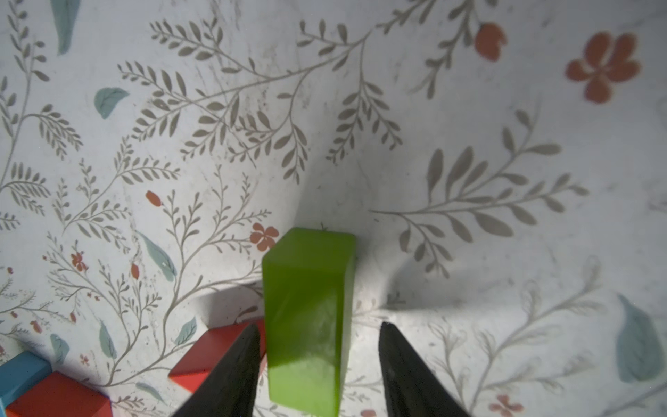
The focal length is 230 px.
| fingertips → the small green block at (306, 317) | 0.022 metres |
